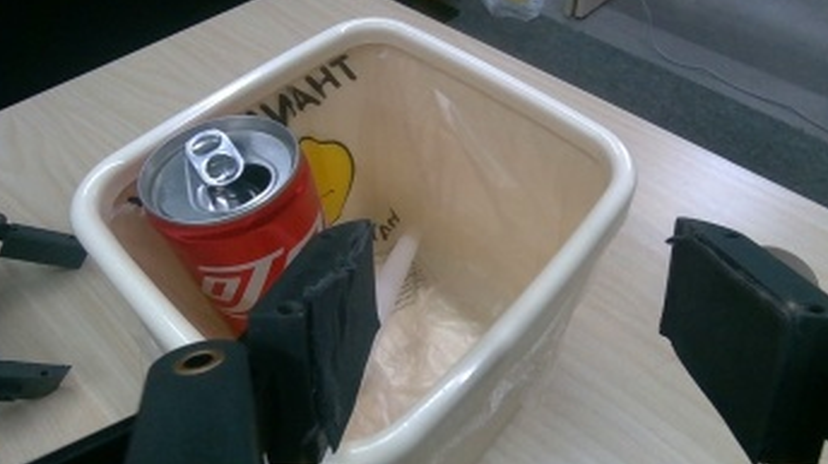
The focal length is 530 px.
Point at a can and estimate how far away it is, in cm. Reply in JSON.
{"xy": [227, 193], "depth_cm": 17.7}
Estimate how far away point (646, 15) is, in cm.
175.6
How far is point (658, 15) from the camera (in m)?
1.759
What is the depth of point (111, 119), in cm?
42.1
